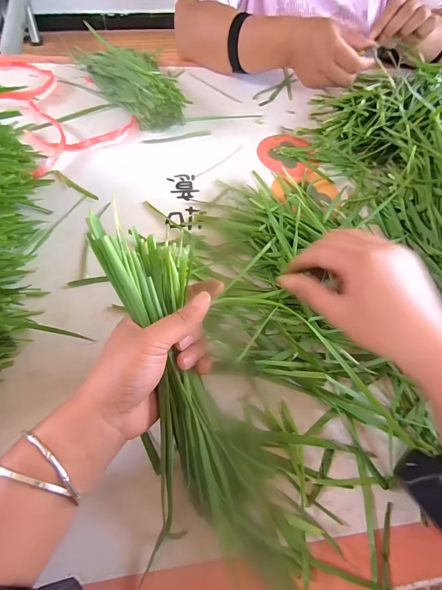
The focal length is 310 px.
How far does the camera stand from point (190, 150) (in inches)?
18.07

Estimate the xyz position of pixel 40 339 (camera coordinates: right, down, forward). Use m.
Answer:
(-0.170, 0.042, 0.292)

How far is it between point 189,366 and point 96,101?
488 mm

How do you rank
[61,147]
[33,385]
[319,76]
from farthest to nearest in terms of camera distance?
[319,76]
[61,147]
[33,385]

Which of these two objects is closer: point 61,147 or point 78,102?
point 61,147

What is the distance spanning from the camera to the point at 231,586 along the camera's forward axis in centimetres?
21.8

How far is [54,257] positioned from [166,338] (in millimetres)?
205

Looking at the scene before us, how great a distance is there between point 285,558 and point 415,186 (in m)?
0.406

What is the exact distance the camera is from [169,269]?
246 mm

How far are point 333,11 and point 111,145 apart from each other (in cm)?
54.6

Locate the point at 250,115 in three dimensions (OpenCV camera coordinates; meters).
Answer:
(0.049, -0.298, 0.519)

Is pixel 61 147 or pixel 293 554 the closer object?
pixel 293 554

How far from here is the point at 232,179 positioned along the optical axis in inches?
16.85

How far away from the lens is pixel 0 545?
0.552 ft

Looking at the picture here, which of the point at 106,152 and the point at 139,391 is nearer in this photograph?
the point at 139,391

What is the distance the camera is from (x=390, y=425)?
0.894ft

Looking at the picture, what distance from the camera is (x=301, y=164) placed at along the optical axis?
0.457m

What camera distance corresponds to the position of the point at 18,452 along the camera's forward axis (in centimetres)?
19.1

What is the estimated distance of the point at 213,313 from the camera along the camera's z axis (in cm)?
32.6

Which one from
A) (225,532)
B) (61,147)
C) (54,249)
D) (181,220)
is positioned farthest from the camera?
(61,147)

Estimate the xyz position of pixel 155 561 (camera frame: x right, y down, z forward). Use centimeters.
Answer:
(-4.6, 18.9, 22.2)

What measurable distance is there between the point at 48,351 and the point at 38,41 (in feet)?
8.983

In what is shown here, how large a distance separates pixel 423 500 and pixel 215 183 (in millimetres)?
390
